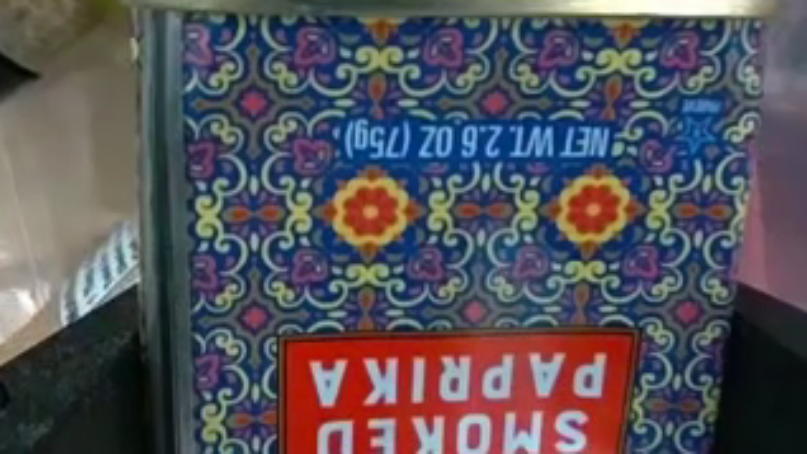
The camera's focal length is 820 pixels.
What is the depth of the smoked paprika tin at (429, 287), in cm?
7.9
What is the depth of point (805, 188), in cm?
19.1
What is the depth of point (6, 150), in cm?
18.0
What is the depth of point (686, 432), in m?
0.084
